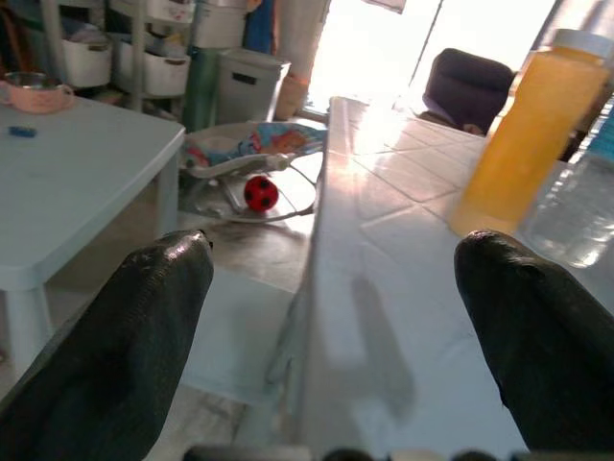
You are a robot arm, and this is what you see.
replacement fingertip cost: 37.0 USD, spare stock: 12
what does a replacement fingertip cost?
37.0 USD
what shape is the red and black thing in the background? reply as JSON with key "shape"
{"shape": "round"}
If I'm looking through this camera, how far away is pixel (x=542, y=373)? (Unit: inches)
2.7 in
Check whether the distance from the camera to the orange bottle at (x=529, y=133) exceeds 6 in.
yes
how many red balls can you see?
There is one red ball.
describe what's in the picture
Two dark gripper fingers reach over a pale table with bottles on its right side, with another pale table to the left and shelves, bins and a bright window or doorway behind.
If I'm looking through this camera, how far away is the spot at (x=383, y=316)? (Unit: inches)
8.6 in
